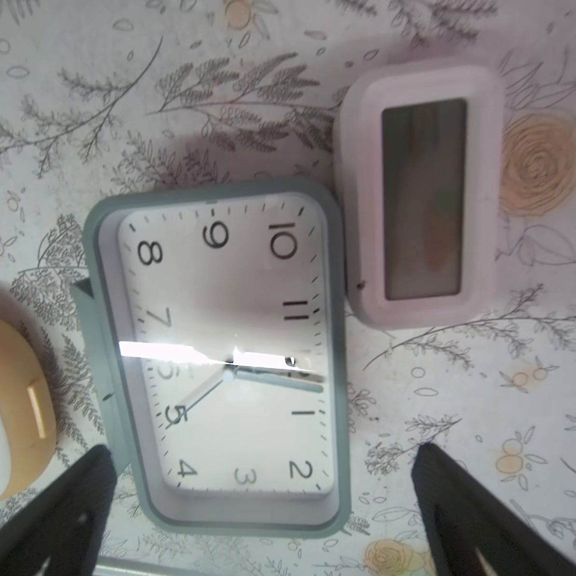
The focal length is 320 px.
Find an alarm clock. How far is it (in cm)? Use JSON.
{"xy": [210, 296], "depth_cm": 13.7}
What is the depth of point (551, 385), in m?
0.159
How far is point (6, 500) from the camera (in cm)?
22.0
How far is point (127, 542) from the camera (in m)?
0.216
